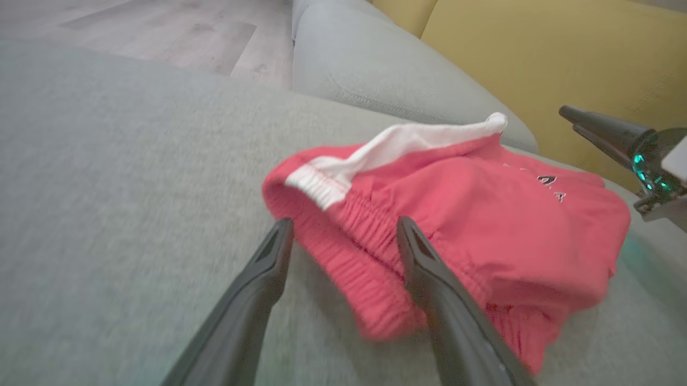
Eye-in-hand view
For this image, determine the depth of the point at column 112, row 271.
95 mm

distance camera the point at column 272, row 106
226 mm

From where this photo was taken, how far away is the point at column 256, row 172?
155 mm

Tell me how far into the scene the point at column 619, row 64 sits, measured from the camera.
522 mm

